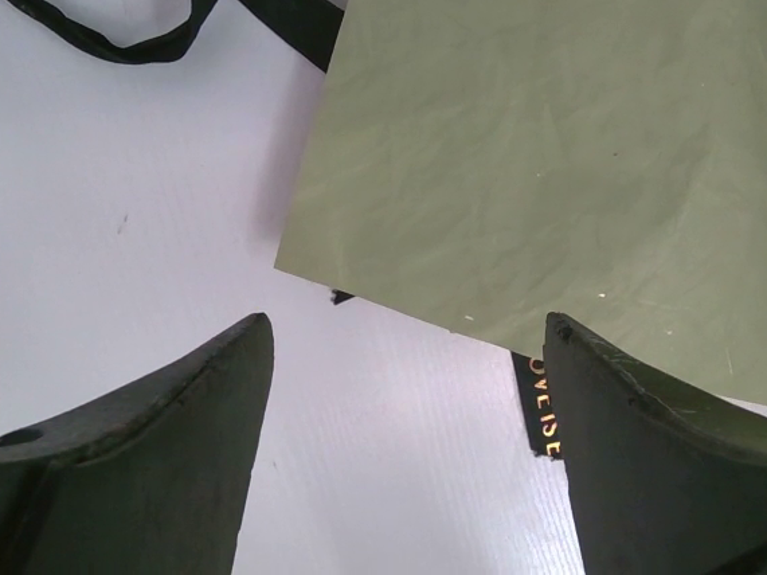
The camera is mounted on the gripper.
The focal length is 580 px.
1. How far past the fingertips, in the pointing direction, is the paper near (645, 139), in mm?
92 mm
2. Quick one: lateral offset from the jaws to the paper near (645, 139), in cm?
Right 9.1 cm
